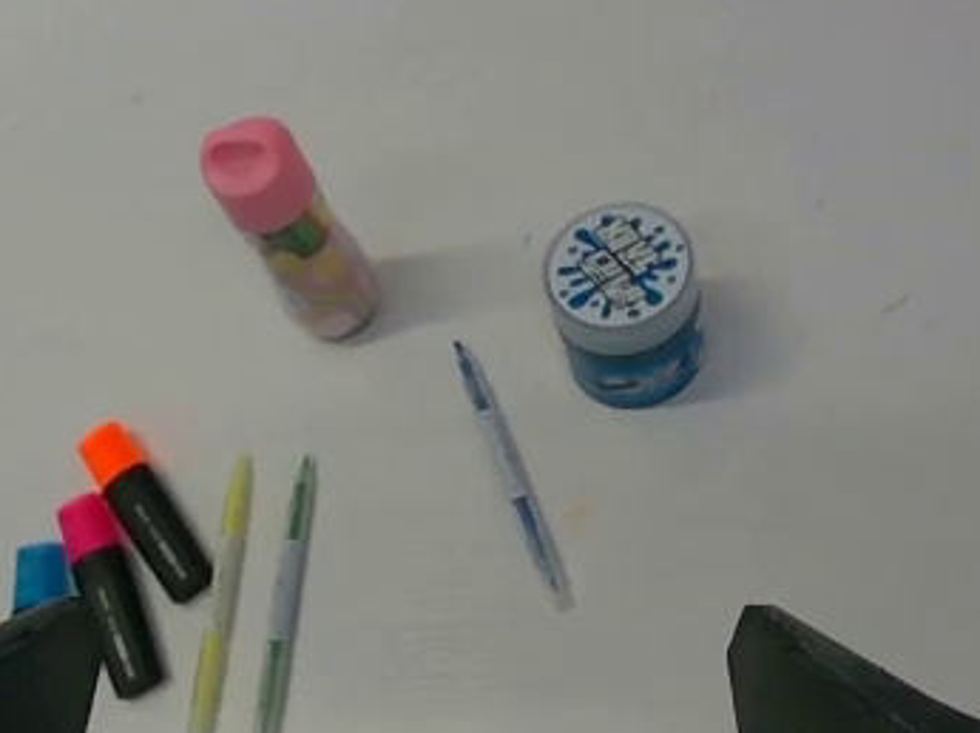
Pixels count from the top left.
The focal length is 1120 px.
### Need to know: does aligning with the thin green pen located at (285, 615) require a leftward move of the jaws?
Yep

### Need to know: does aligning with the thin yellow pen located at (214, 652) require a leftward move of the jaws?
Yep

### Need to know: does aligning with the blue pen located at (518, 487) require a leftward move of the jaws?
Nope

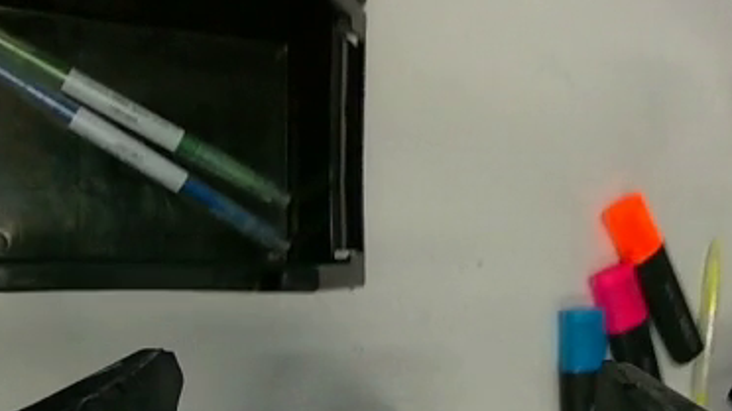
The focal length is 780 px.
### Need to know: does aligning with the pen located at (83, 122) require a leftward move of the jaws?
Yep

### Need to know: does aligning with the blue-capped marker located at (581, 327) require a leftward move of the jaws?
Nope

